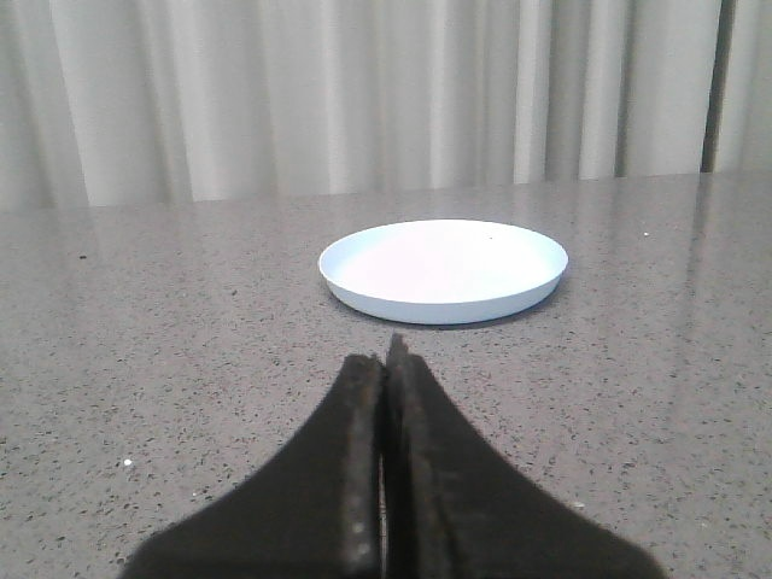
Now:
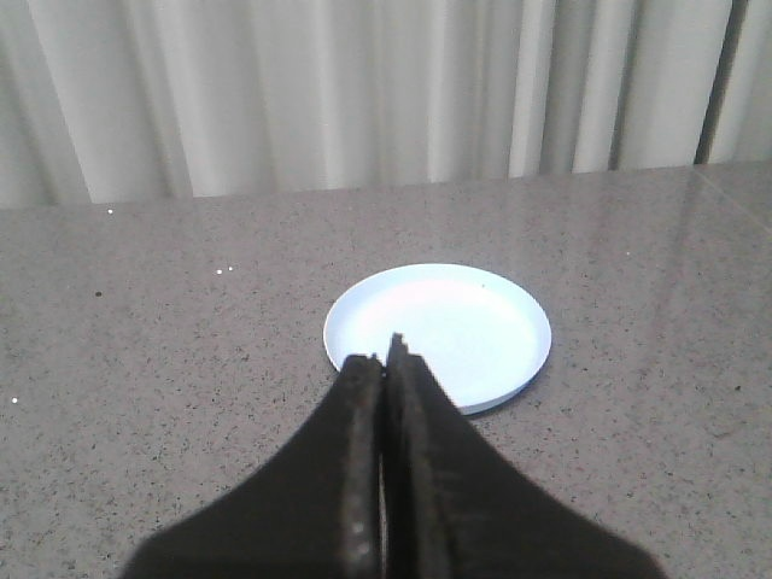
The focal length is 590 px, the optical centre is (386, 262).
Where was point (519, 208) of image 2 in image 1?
[525, 197]
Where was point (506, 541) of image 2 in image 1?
on the gripper
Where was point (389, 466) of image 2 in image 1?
on the gripper
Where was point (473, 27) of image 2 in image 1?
[473, 28]
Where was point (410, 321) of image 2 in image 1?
[414, 265]
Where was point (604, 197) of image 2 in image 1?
[613, 189]
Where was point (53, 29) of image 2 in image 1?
[69, 25]
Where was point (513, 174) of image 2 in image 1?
[518, 180]
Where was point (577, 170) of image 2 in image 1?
[583, 177]
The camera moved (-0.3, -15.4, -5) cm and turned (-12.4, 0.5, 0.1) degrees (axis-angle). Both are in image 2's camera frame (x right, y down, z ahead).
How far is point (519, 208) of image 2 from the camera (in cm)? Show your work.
Same point in image 1: (525, 197)
Lens distortion: small
Without the rotation = (525, 197) rotated by (12.4, -0.5, -0.1) degrees = (526, 62)
Shift in y = 62 - 208 = -146 px
Pixels from centre = 62 - 262 = -200 px
Depth = (focal length * move down - pixels from centre * move ahead) / shift = (590 * (-15.4) - (-200) * (-5)) / (-146) = (-9086 - 1000) / (-146) = -10086 / (-146) = 69.1 cm
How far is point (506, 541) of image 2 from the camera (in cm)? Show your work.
Same point in image 1: it moves with the camera, so can't triangulate
Depth: about 6.1 cm
